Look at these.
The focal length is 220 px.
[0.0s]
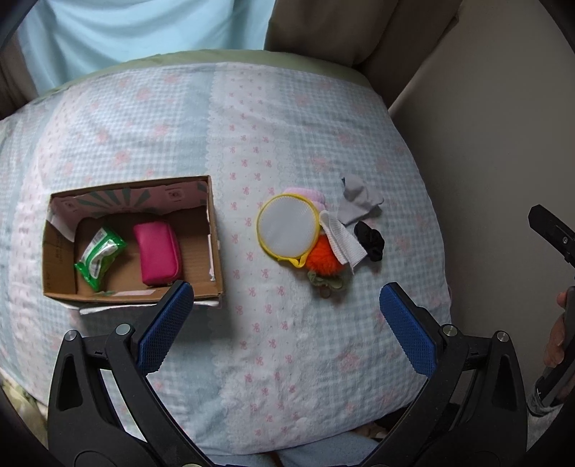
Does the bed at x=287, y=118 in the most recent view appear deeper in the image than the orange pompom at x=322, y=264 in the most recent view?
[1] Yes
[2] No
1
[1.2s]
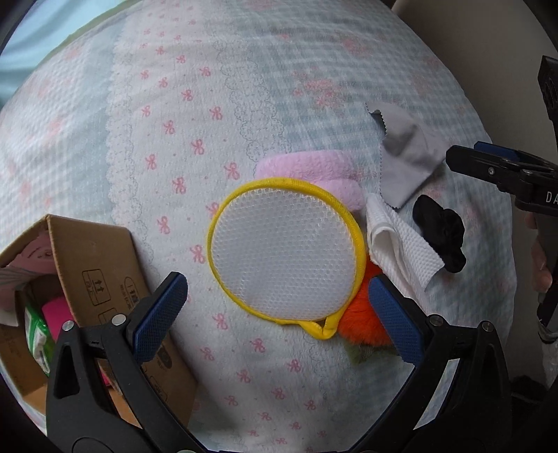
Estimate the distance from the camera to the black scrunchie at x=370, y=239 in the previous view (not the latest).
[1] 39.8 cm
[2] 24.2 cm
1
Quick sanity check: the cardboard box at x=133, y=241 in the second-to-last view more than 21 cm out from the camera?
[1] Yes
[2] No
1
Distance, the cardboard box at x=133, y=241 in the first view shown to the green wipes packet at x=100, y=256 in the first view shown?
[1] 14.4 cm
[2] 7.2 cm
2
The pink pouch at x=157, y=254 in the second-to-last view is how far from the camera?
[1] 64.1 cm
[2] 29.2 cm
2
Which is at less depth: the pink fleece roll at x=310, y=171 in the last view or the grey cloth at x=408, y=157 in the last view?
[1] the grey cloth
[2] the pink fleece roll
2
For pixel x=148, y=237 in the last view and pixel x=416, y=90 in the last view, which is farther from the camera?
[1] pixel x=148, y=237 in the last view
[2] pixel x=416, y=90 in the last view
2
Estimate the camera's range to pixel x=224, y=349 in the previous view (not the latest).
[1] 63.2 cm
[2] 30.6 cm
2
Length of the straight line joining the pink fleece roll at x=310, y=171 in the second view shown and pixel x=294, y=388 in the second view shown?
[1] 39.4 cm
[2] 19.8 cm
2
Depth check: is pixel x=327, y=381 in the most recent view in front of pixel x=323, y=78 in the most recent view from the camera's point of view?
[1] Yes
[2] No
1
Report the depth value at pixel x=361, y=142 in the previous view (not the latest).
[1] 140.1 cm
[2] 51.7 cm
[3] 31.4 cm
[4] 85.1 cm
2
